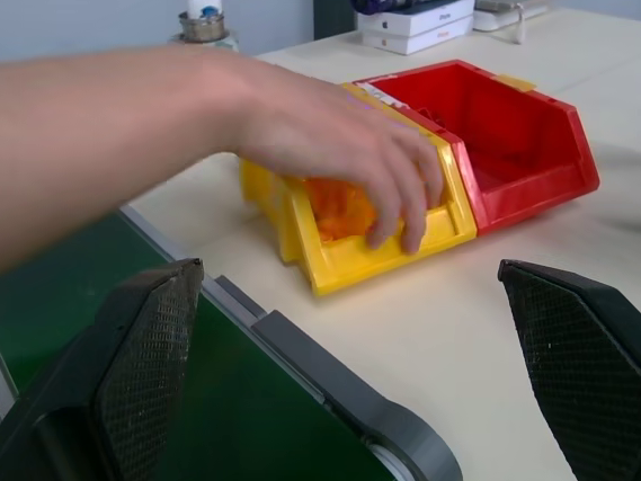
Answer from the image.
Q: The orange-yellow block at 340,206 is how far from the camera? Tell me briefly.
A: Depth: 13 inches.
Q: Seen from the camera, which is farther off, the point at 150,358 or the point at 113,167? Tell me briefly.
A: The point at 113,167, it's more distant.
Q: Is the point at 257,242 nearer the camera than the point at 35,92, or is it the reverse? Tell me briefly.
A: I'd say the point at 35,92.
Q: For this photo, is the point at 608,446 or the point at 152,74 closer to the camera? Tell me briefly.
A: Going with the point at 608,446.
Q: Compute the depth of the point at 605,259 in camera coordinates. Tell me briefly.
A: The depth is 12 inches.
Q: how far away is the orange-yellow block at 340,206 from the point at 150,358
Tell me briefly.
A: Just about 10 inches.
